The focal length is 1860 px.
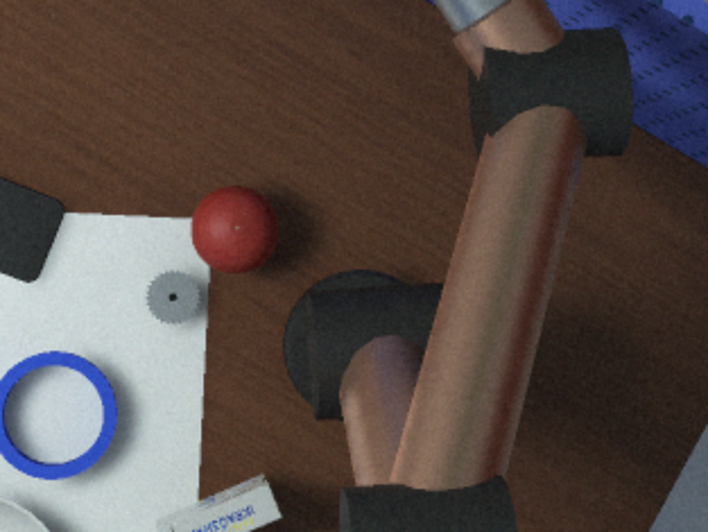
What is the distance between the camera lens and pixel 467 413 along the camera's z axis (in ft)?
3.763

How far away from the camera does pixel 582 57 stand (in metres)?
1.260

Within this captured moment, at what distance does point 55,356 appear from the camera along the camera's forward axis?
1.420 metres

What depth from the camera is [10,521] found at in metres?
1.421

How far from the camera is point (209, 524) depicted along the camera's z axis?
54.23 inches

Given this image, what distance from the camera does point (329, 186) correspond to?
1470 millimetres

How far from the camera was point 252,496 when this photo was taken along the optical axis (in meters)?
1.381

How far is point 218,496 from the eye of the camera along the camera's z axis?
1429 mm

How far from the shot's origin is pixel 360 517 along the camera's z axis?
1.103 metres
